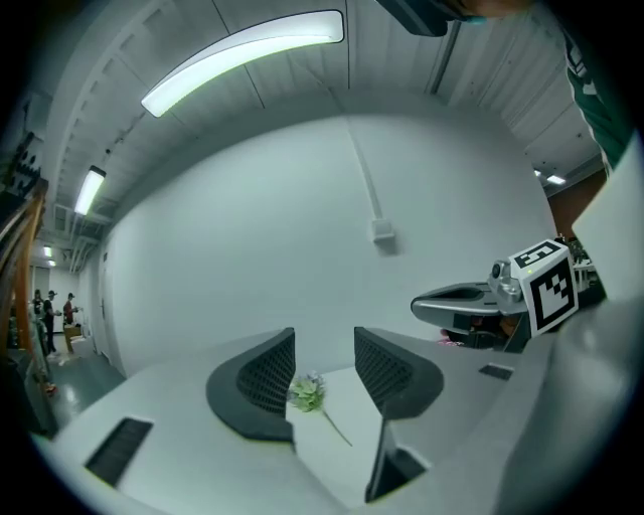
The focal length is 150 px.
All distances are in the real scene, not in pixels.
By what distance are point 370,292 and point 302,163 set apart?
2.458 feet

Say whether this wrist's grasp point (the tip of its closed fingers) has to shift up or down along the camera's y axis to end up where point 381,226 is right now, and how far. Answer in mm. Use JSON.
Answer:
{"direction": "up", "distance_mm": 180}

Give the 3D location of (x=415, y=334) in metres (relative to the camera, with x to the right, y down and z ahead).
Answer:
(0.423, 0.353, 0.576)

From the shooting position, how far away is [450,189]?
0.638 metres

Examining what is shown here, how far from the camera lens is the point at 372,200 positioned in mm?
674

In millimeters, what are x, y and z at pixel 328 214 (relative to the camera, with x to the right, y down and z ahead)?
(34, -197, 693)

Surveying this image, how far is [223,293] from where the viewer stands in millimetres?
702

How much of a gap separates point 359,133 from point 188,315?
150.7cm

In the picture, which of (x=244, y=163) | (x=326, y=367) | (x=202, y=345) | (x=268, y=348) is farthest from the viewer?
(x=244, y=163)

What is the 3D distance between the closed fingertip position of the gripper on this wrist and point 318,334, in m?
0.592

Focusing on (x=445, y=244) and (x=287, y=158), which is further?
(x=287, y=158)

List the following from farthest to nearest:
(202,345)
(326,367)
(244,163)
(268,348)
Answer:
1. (244,163)
2. (202,345)
3. (326,367)
4. (268,348)

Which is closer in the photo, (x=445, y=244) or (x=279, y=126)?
(x=445, y=244)

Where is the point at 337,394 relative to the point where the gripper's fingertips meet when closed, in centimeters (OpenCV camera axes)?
(4.8, 42.5, 30.3)

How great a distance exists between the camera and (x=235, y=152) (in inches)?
32.85

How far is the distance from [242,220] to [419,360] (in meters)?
0.870

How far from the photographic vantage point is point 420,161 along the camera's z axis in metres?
0.678

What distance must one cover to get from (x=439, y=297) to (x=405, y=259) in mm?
512

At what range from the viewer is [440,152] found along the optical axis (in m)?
0.671

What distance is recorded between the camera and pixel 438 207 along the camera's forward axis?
63.6 centimetres

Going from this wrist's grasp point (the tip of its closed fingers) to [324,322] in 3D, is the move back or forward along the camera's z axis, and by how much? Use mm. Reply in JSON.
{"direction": "forward", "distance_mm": 520}

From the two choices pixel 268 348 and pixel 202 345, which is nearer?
pixel 268 348

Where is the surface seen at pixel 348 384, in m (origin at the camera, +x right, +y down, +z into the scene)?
(0.102, 0.479, 0.460)

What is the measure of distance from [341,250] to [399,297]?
0.331 metres

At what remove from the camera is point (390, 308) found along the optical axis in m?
0.607

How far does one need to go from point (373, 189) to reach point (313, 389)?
85.3 centimetres

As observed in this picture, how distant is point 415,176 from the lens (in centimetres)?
67.0
